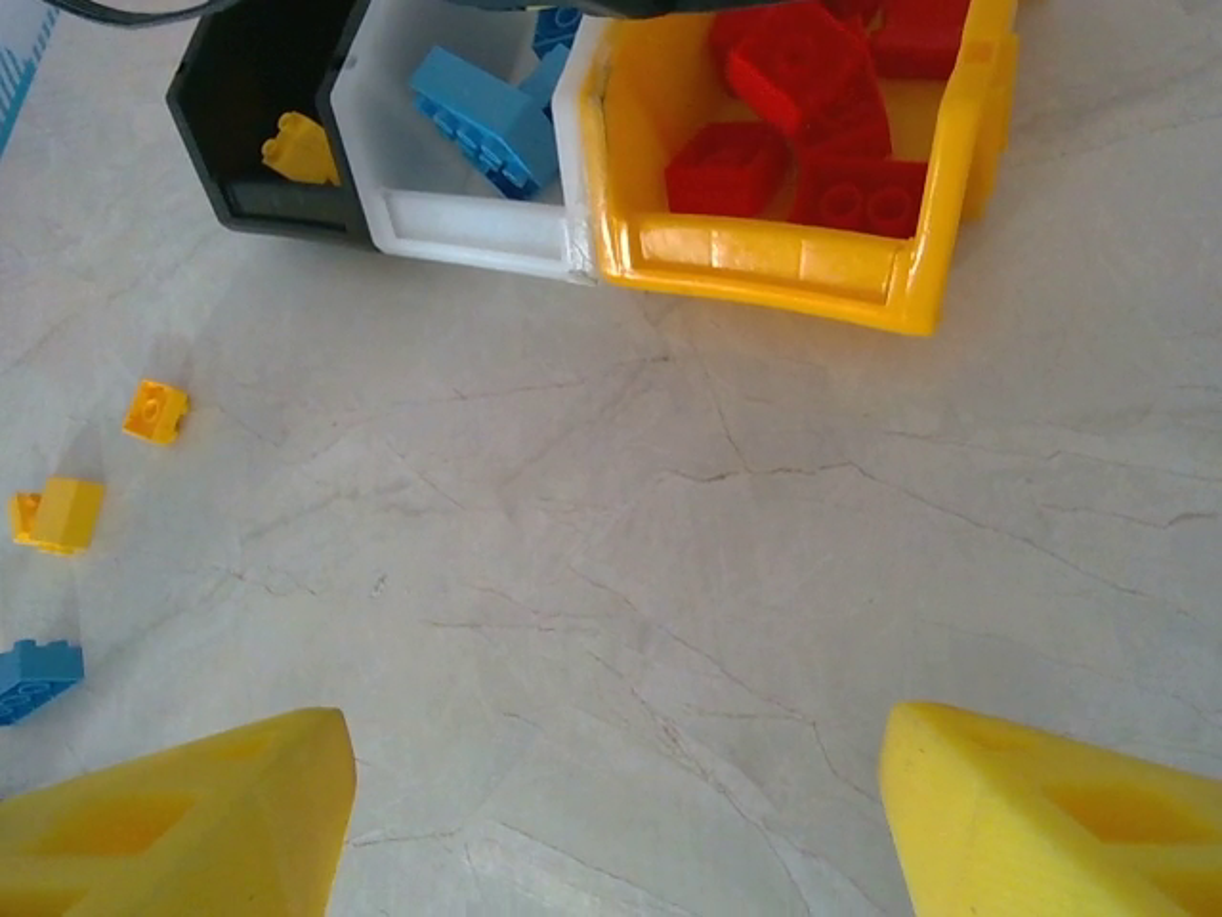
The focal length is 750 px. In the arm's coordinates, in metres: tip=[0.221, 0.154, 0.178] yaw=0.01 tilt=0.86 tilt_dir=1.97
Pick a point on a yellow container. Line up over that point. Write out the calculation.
Yellow container: pixel (652, 86)
Where the gripper would land: (825, 721)
Gap right in the image ≈ -0.030 m
Gap up in the image ≈ 0.215 m
Image right, in the arm's axes = (cos(yaw), sin(yaw)) = (cos(0.01), sin(0.01)) = (1.000, 0.010)
Image up, in the arm's axes = (-sin(yaw), cos(yaw)) = (-0.010, 1.000)
Move = gap right × image right + gap up × image up = -0.030 × (1.000, 0.010) + 0.215 × (-0.010, 1.000) = (-0.032, 0.215) m
Target = tip + move = (0.221, 0.154) + (-0.032, 0.215) = (0.189, 0.369) m
Length of the move = √((-0.032)² + 0.215²) = 0.217 m
Lined up to begin with (within 0.02 m)? 0.217 ≥ 0.02, so no
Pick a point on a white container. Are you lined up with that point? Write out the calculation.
White container: pixel (430, 209)
Where the gripper would land: (825, 721)
Gap right in the image ≈ -0.131 m
Gap up in the image ≈ 0.199 m
Image right, in the arm's axes = (cos(yaw), sin(yaw)) = (cos(0.01), sin(0.01)) = (1.000, 0.010)
Image up, in the arm's axes = (-sin(yaw), cos(yaw)) = (-0.010, 1.000)
Move = gap right × image right + gap up × image up = -0.131 × (1.000, 0.010) + 0.199 × (-0.010, 1.000) = (-0.133, 0.198) m
Target = tip + move = (0.221, 0.154) + (-0.133, 0.198) = (0.088, 0.352) m
Length of the move = √((-0.133)² + 0.198²) = 0.239 m
Lined up (within 0.02 m)? 0.239 ≥ 0.02, so no
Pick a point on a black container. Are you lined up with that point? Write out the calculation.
Black container: pixel (264, 58)
Where the gripper would land: (825, 721)
Gap right in the image ≈ -0.243 m
Gap up in the image ≈ 0.325 m
Image right, in the arm's axes = (cos(yaw), sin(yaw)) = (cos(0.01), sin(0.01)) = (1.000, 0.010)
Image up, in the arm's axes = (-sin(yaw), cos(yaw)) = (-0.010, 1.000)
Move = gap right × image right + gap up × image up = -0.243 × (1.000, 0.010) + 0.325 × (-0.010, 1.000) = (-0.246, 0.323) m
Target = tip + move = (0.221, 0.154) + (-0.246, 0.323) = (-0.025, 0.477) m
Length of the move = √((-0.246)² + 0.323²) = 0.406 m
Lined up (within 0.02 m)? 0.406 ≥ 0.02, so no
